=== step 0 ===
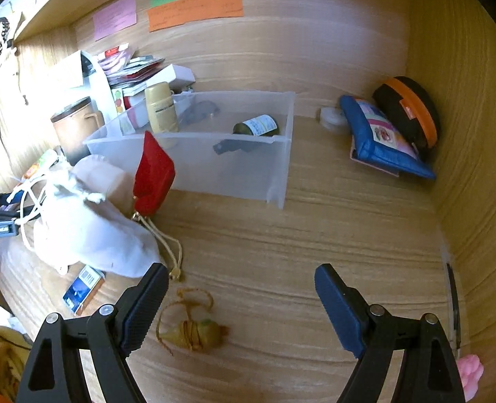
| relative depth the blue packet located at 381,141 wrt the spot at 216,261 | 47 mm. |
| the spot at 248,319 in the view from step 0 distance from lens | 136 mm. |
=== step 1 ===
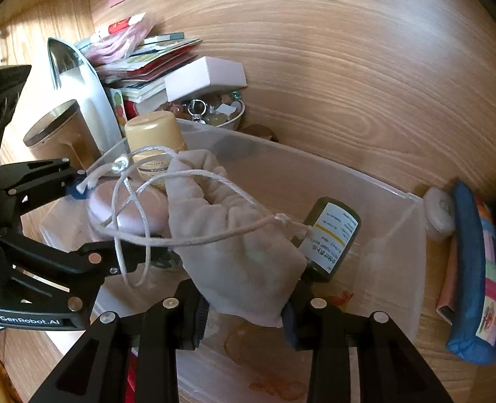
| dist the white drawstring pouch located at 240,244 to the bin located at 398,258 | 119 mm. |
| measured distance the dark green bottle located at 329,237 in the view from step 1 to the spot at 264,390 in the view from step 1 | 121 mm. |
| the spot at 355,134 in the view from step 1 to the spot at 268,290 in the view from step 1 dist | 221 mm. |
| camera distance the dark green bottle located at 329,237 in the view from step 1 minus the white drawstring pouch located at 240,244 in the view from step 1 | 52 mm. |
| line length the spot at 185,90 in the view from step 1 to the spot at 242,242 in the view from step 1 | 201 mm. |
